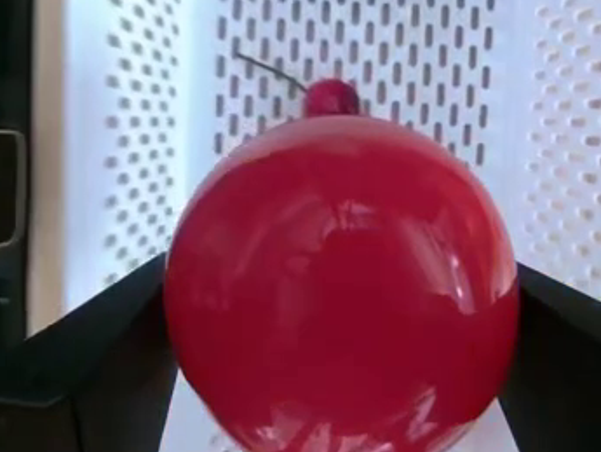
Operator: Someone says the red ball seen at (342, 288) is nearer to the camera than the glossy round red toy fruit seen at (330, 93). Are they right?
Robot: yes
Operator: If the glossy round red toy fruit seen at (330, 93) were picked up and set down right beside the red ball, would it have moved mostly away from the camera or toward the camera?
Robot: toward the camera
